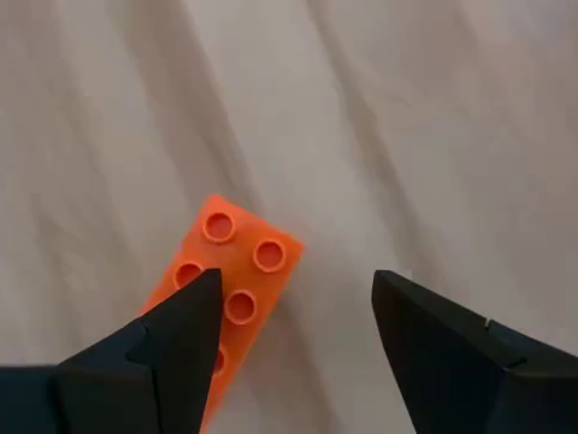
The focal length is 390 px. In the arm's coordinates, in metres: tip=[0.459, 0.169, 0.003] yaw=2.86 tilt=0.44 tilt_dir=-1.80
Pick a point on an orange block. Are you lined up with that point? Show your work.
Orange block: pixel (222, 283)
Spot straight below the gripper: (296, 285)
Gap right in the image ≈ -0.019 m
Gap up in the image ≈ 0.002 m
Image right, in the arm's axes = (cos(yaw), sin(yaw)) = (cos(2.86), sin(2.86)) = (-0.961, 0.278)
Image up, in the arm's axes = (-sin(yaw), cos(yaw)) = (-0.278, -0.961)
Move = gap right · image right + gap up · image up = -0.019 · (-0.961, 0.278) + 0.002 · (-0.278, -0.961) = (0.018, -0.007) m
Target = tip + move = (0.459, 0.169) + (0.018, -0.007) = (0.477, 0.162) m
Distance to move = √(0.018² + (-0.007)²) = 0.019 m
Lined up (within 0.02 m)? 0.019 < 0.02, so yes
